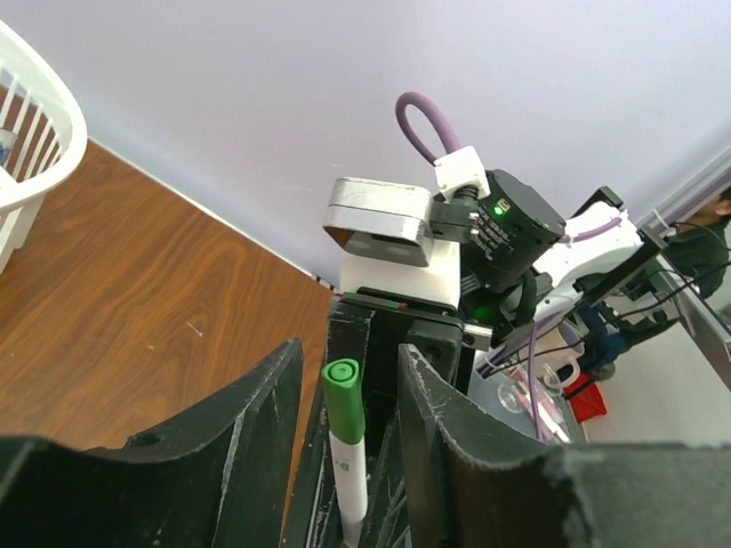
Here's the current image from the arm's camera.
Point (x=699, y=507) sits 31 millimeters from the camera.
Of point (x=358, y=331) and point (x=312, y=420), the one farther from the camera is point (x=312, y=420).
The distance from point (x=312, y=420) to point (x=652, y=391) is 2528 millimeters.
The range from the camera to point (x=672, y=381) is 2373 millimeters.
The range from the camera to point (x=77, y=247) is 522 millimeters.
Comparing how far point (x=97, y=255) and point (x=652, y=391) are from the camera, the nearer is point (x=97, y=255).
